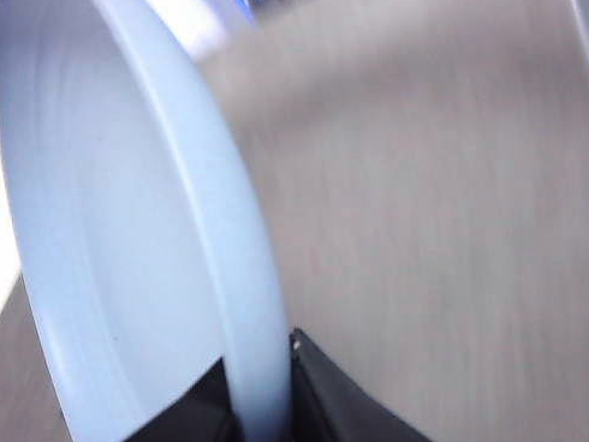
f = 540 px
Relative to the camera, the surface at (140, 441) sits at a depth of 0.08 m.
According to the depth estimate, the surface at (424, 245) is 0.45 m from the camera.
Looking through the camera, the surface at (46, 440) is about 0.56 m away.
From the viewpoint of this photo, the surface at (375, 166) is 0.53 m away.
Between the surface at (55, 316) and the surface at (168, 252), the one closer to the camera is the surface at (168, 252).
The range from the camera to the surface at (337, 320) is 0.45 m.
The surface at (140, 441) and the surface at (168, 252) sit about 0.09 m from each other.
